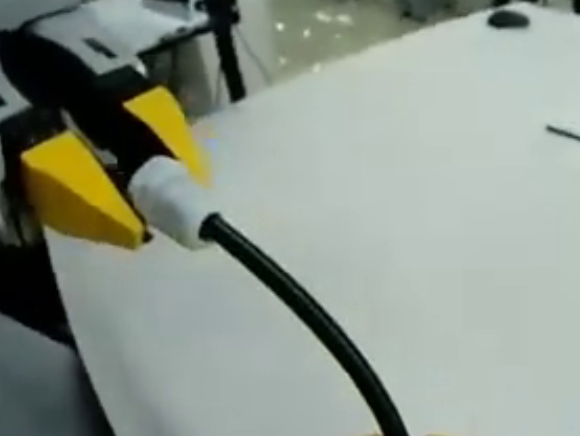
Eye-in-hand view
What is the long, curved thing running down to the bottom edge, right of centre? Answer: A black cable or tube
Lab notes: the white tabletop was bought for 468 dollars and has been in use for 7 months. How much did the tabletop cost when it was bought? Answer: The tabletop cost 468 dollars.
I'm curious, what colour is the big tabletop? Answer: White or pale grey
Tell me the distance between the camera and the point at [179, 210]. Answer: 12.3 cm.
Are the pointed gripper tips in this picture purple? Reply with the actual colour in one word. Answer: Yellow
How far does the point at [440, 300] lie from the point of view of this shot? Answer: 32.0 cm.
